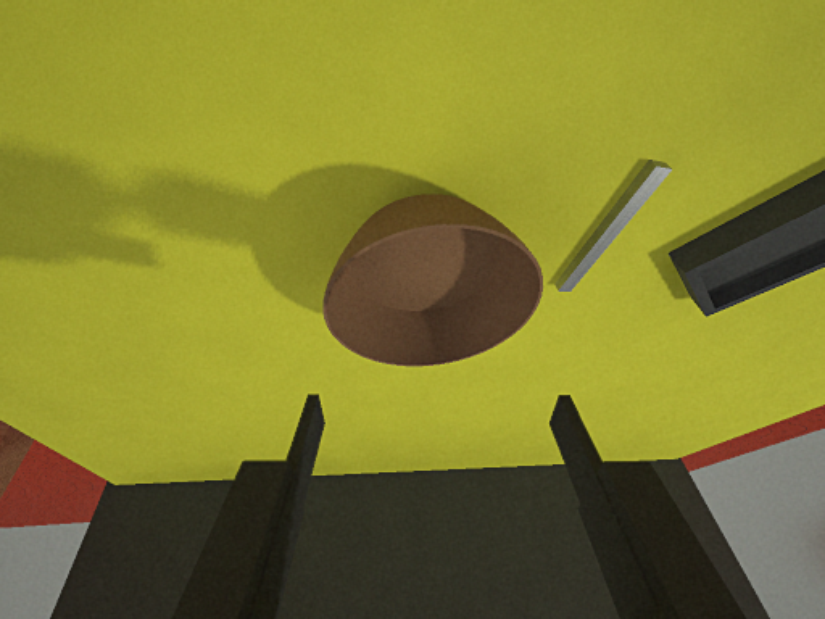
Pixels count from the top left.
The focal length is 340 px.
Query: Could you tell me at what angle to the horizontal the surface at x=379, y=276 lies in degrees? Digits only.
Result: 0
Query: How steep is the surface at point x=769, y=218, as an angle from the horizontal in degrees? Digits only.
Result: 90
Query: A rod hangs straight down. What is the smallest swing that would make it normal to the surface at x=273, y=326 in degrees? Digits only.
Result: 0
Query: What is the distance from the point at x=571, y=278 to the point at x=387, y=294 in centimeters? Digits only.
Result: 12.1
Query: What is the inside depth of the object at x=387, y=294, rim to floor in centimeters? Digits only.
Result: 3.7
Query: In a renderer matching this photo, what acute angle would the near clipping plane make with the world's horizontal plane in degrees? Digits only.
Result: 52
